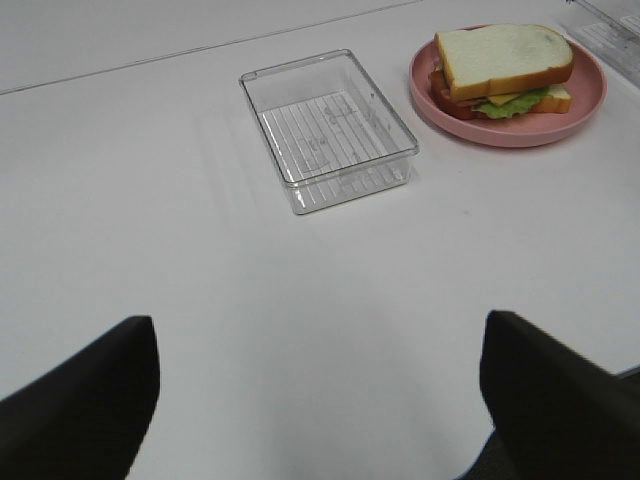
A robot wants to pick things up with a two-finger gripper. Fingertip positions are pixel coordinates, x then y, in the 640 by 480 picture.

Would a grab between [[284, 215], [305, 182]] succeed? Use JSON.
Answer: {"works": true}

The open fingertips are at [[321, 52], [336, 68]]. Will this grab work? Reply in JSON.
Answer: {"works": false, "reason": "misses"}

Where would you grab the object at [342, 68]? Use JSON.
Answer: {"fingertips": [[355, 124], [405, 115]]}

